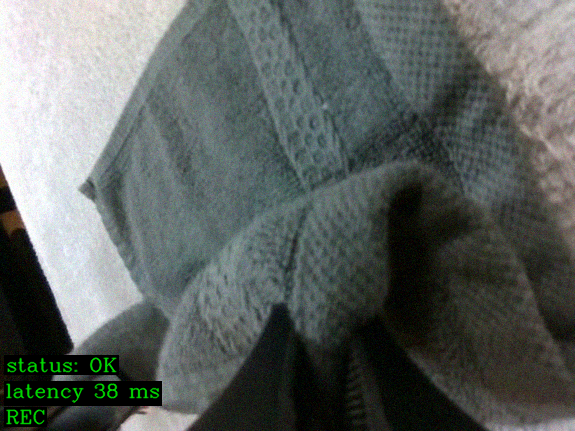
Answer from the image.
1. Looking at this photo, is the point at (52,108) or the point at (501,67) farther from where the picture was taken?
the point at (52,108)
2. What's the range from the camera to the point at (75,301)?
54.9 cm
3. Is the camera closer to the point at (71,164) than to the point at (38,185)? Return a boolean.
true
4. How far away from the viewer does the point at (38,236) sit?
59.0 cm
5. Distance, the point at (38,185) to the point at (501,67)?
48.4 cm
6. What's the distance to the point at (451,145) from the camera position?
13.9 cm
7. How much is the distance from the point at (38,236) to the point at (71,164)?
22.1 cm
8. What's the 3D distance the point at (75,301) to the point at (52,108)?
22.5 cm
